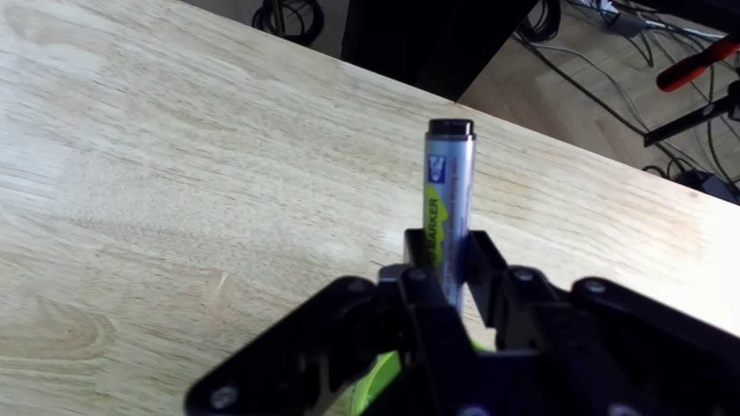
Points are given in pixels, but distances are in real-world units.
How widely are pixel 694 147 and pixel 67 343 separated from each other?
149.1cm

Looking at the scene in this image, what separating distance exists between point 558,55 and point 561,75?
0.06 metres

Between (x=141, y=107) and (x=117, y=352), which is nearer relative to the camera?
(x=117, y=352)

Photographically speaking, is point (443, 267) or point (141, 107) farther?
point (141, 107)

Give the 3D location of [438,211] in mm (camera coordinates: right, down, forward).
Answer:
(25, 0, 162)

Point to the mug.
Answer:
(376, 381)

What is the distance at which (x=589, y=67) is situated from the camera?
1207 mm

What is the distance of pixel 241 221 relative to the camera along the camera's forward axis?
1.026ft

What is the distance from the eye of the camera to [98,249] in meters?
0.29

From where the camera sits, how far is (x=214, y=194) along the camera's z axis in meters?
0.31

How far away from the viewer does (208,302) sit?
299 millimetres

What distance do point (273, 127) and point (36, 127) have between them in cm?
16.4

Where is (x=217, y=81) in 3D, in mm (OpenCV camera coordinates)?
(-120, -100, 329)

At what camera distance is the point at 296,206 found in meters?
0.32

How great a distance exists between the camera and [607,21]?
1.23 m

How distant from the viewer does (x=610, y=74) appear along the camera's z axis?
121.5 centimetres

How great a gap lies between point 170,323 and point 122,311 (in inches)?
1.27

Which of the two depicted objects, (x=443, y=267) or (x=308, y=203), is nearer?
(x=443, y=267)

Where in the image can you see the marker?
(448, 168)
